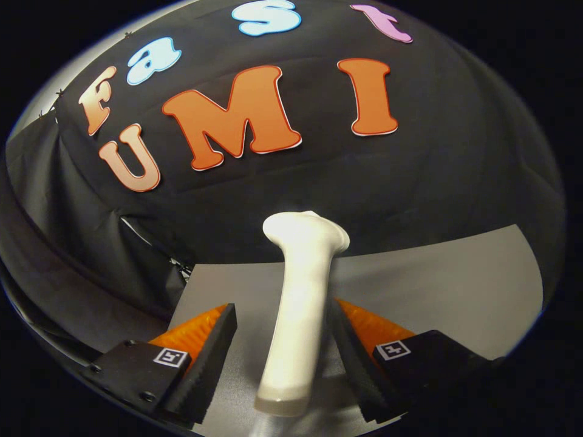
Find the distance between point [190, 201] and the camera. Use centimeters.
72.5
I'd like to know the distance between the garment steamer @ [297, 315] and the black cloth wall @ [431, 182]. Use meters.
0.832
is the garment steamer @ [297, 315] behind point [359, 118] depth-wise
no
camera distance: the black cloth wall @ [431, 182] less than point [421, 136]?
no
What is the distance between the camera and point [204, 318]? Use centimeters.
11.2
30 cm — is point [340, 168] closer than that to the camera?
no
